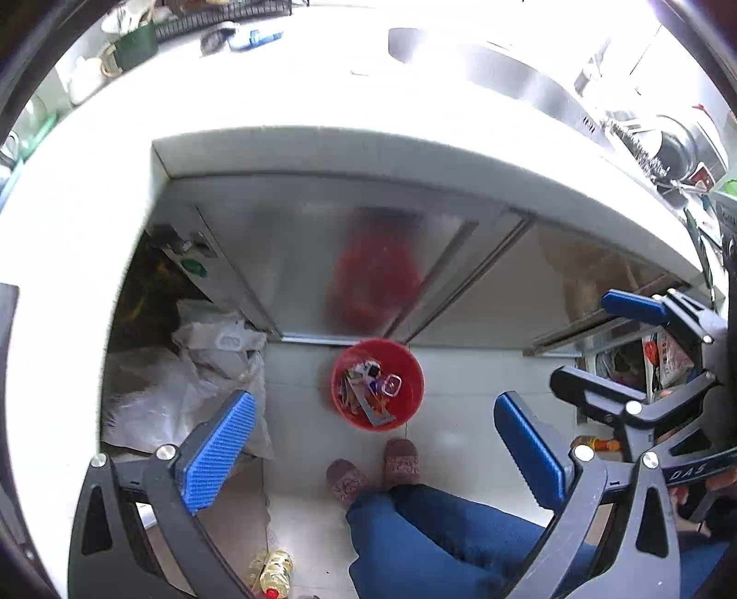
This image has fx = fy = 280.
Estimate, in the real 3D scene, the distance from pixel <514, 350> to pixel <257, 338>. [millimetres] 939
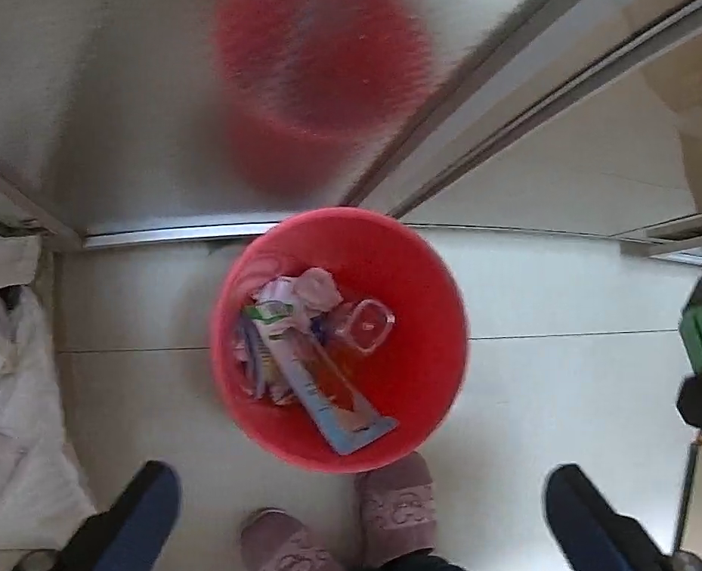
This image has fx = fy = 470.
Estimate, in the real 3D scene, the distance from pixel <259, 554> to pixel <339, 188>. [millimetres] 460
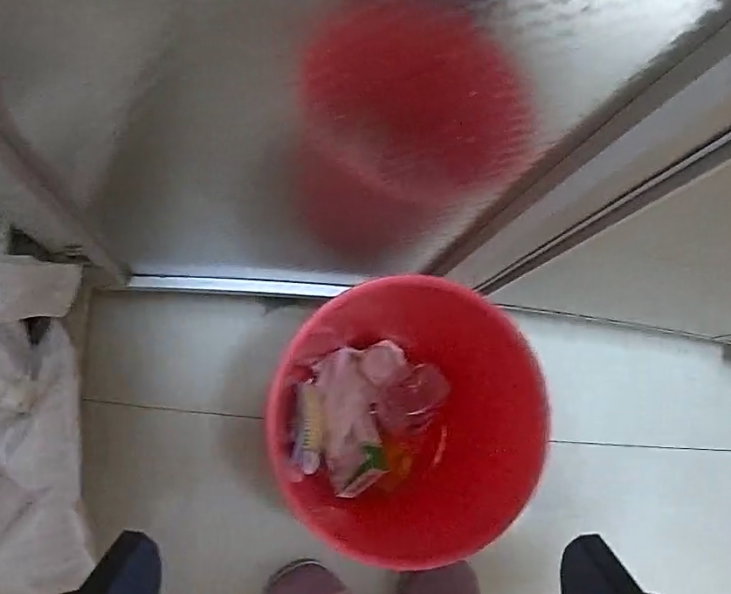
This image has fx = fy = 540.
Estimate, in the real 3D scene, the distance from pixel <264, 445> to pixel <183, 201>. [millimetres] 336
